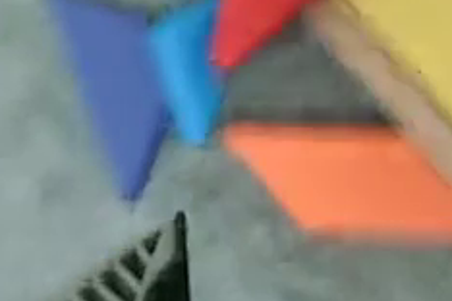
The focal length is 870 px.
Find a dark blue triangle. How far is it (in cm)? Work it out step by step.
Location: (103, 37)
Endpoints: (83, 98), (154, 73)
Size in pixels = sqrt((154 - 83)^2 + (98 - 73)^2) = 75 px
Real size: about 2.1 cm
Depth = focal length * real size / size in pixels = 870 * 2.1 / 75 = 24.4 cm
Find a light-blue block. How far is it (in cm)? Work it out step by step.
Location: (180, 37)
Endpoints: (183, 6), (193, 143)
Size in pixels = sqrt((193 - 183)^2 + (143 - 6)^2) = 137 px
Real size: about 3.8 cm
Depth = focal length * real size / size in pixels = 870 * 3.8 / 137 = 24.1 cm
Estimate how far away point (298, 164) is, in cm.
22.8
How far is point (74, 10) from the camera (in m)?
0.247
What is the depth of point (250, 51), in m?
0.228
